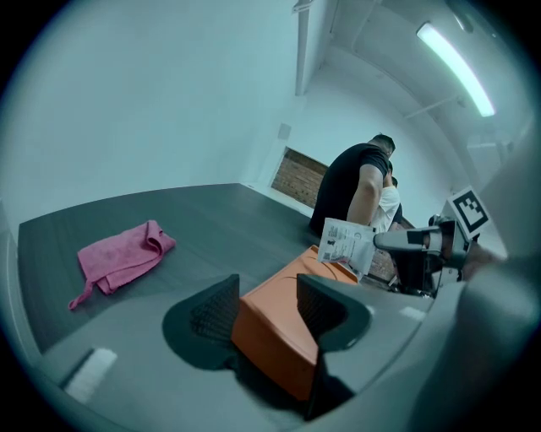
dist the small white printed packet at [347, 245] to the spot at pixel [181, 240]: 31.9 centimetres
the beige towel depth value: not found
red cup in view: NO
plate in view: NO
estimated depth of the spot at pixel [209, 197]: 49.5 centimetres
